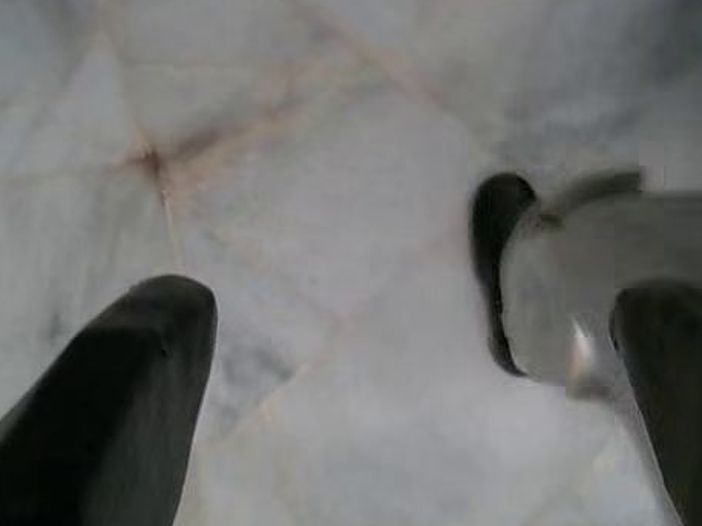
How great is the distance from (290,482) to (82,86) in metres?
0.45

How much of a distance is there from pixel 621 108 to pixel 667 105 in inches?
1.60

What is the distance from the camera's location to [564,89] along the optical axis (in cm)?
57.0

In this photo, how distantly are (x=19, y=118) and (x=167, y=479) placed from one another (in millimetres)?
671

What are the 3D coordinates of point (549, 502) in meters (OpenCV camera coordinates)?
(0.199, 0.240, 0.622)

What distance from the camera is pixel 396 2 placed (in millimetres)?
577

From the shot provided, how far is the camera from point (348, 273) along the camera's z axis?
24.35 inches

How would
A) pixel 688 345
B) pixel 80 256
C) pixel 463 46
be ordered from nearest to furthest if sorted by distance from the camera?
pixel 688 345, pixel 463 46, pixel 80 256

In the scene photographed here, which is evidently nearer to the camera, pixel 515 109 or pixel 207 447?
pixel 515 109

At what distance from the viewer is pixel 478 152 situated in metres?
0.59

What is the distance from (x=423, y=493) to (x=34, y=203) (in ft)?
1.63

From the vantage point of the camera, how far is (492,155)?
0.59 metres

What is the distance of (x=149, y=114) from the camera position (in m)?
0.62

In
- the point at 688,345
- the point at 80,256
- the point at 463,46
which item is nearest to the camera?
the point at 688,345

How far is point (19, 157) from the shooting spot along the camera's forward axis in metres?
0.65

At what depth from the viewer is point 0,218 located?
665mm

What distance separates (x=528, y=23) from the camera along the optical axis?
22.27 inches

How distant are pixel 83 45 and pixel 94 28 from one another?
20mm

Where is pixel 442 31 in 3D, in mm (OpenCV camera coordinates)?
(84, -213, 576)

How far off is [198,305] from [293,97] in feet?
1.75

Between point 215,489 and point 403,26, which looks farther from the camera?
point 215,489

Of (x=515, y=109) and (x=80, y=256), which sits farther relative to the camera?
(x=80, y=256)

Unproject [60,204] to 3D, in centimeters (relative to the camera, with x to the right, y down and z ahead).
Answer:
(-29.6, -5.9, 65.2)
